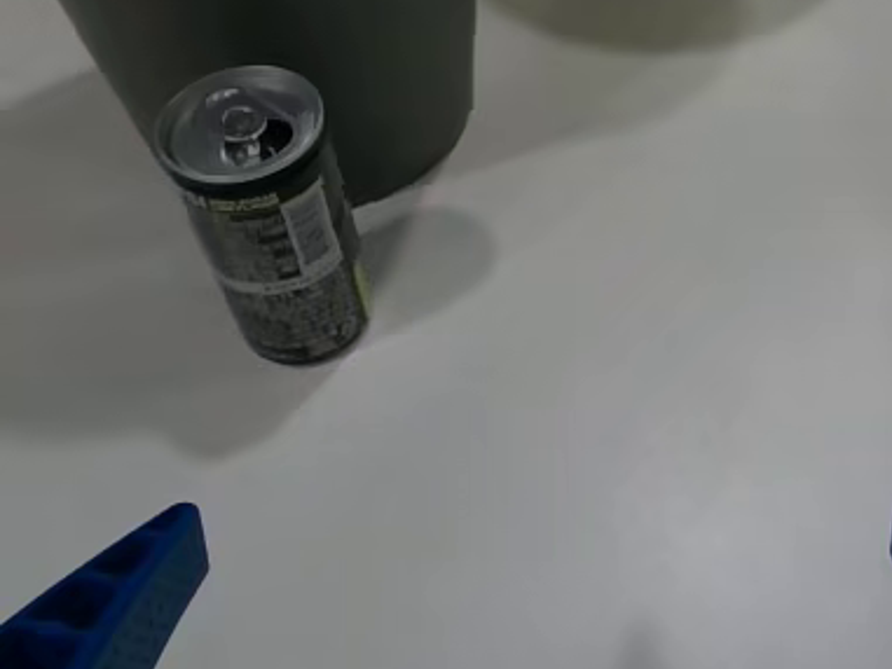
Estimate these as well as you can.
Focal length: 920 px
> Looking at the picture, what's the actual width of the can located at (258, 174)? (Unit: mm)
Maybe 49 millimeters.
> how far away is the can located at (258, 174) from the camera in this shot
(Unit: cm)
Looks like 27.5 centimeters.
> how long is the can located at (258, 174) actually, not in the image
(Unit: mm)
My estimate is 113 millimeters.
